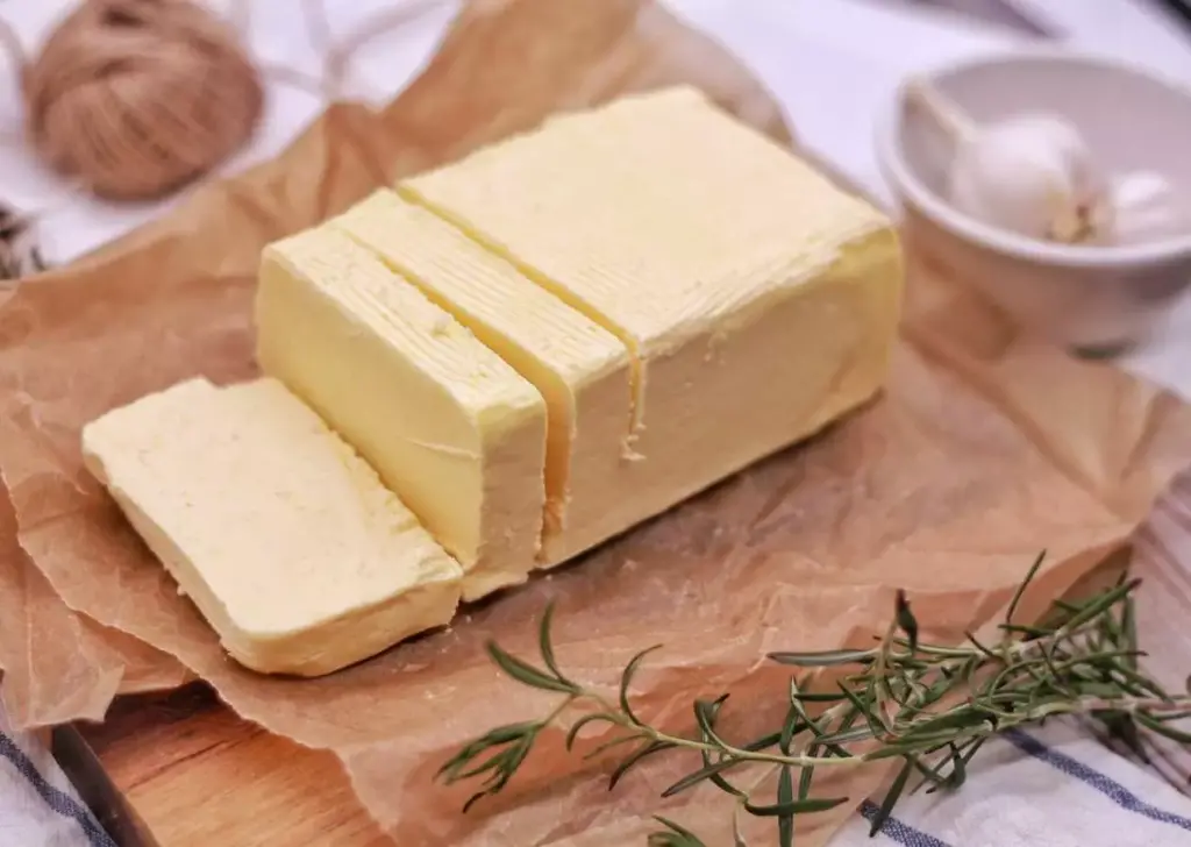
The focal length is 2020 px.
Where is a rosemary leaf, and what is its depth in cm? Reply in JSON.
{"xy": [794, 806], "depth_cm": 46.8}
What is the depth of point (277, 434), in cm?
58.9
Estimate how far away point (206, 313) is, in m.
0.657
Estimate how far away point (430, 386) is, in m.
0.553
